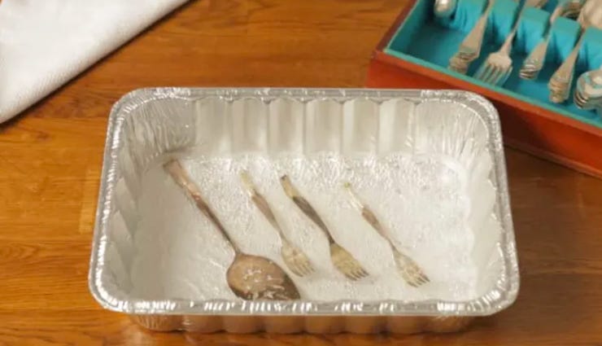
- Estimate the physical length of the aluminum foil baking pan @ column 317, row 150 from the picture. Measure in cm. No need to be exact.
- About 36cm.
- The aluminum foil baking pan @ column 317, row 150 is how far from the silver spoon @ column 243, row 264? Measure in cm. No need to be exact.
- Close to 15cm.
